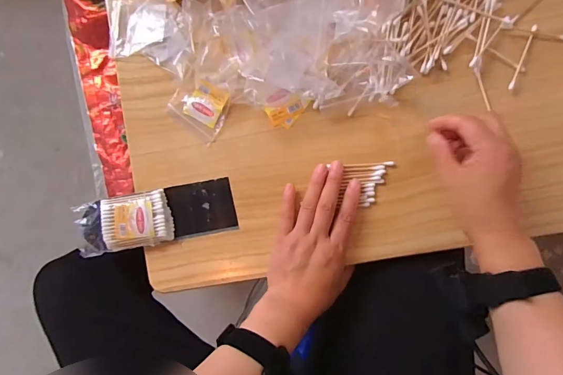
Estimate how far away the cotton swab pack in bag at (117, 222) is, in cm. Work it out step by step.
Endpoints: (81, 231), (171, 214)
Real size ≈ 10.5 cm
Size in pixels = √((171 − 81)² + (231 − 214)²) = 92 px
Focal length ≈ 370 px
Depth = focal length × real size ÷ size in pixels = 370 × 10.5 ÷ 92 = 42.2 cm
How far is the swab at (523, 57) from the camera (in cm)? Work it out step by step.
Endpoints: (537, 25), (511, 90)
Real size ≈ 7.2 cm
Size in pixels = √((537 − 511)² + (90 − 25)²) = 70 px
Depth = focal length × real size ÷ size in pixels = 370 × 7.2 ÷ 70 = 38.1 cm
